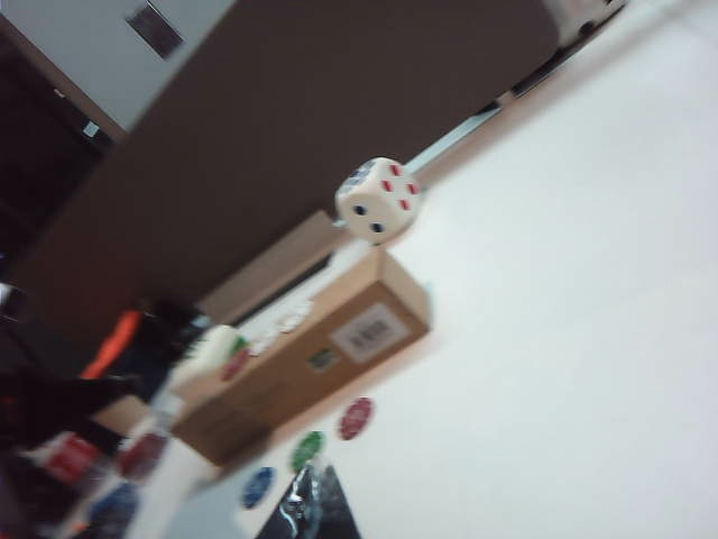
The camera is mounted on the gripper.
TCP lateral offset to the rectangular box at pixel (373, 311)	0.9 cm to the right.
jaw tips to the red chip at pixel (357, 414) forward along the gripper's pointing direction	23.3 cm.
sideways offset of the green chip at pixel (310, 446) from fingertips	4.3 cm to the left.
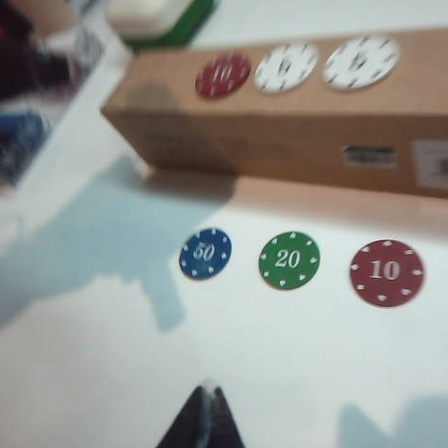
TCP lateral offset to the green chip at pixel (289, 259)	3.1 cm to the right.
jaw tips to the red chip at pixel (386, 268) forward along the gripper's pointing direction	12.2 cm.
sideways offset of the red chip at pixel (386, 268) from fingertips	8.1 cm to the right.
